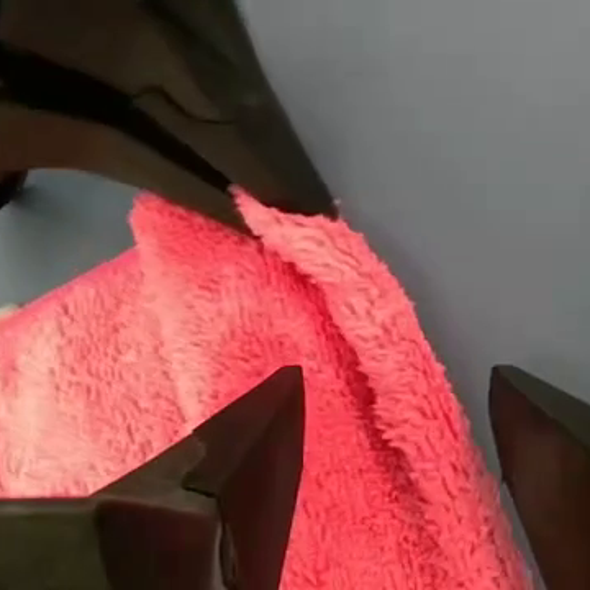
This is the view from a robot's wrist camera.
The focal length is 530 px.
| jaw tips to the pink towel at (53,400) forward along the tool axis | 41 millimeters |
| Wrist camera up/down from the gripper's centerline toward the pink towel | Down |
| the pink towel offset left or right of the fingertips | Left 98 millimeters |
